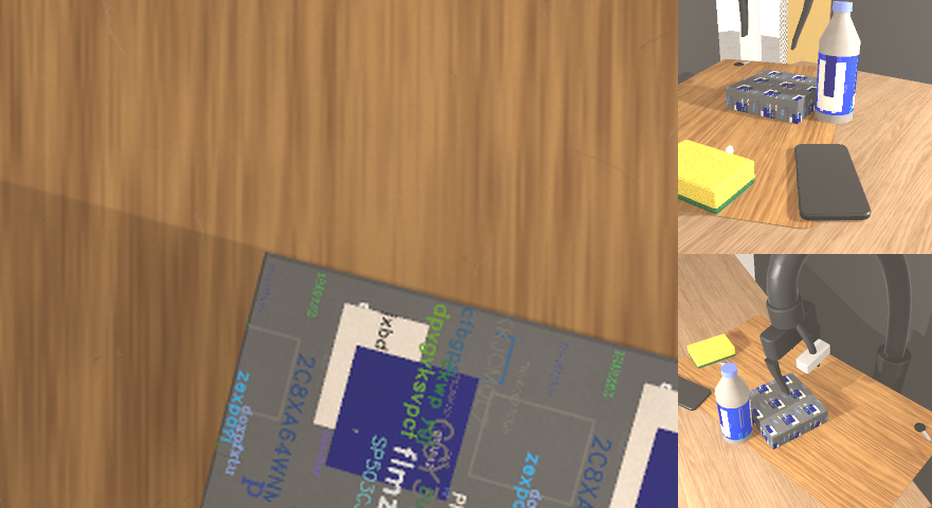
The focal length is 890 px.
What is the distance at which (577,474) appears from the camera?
0.504 feet

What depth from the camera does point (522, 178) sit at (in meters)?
0.199

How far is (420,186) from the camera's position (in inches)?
8.01

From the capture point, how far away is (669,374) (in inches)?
5.99

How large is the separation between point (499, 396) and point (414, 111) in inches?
3.00

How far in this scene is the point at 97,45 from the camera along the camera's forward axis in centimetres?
22.1

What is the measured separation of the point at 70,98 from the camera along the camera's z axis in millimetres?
221

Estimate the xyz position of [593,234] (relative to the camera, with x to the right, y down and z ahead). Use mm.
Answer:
(56, -4, 196)

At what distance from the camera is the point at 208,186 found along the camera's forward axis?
21.3 cm

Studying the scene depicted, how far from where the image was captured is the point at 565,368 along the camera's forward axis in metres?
0.155

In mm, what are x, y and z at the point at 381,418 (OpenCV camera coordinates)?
(8, 30, 161)

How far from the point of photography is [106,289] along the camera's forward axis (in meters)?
0.216

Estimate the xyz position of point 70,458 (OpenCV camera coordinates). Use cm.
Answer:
(-6.5, 5.0, 21.4)
